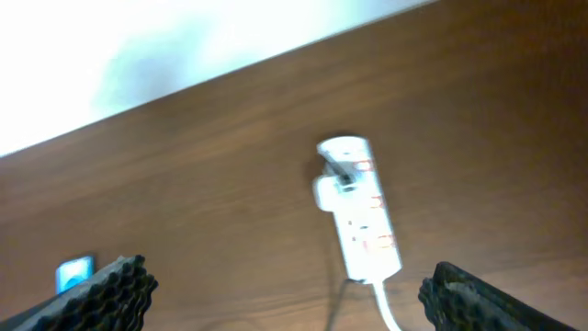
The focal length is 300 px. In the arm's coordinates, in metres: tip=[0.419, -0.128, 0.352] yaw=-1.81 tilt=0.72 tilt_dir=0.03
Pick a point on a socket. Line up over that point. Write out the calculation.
Socket: at (360, 211)
Spot straight below the gripper: (348, 251)
Gap right in the image ≈ 0.019 m
Gap up in the image ≈ 0.053 m
Image right, in the arm's axes = (cos(yaw), sin(yaw)) = (cos(-1.81), sin(-1.81)) = (-0.237, -0.972)
Image up, in the arm's axes = (-sin(yaw), cos(yaw)) = (0.972, -0.237)
Move = gap right · image right + gap up · image up = 0.019 · (-0.237, -0.972) + 0.053 · (0.972, -0.237) = (0.047, -0.031) m
Target = tip + move = (0.419, -0.128) + (0.047, -0.031) = (0.466, -0.159) m
Distance to move = √(0.047² + (-0.031)²) = 0.056 m
Lined up already (within 0.02 m)? 0.056 ≥ 0.02, so no
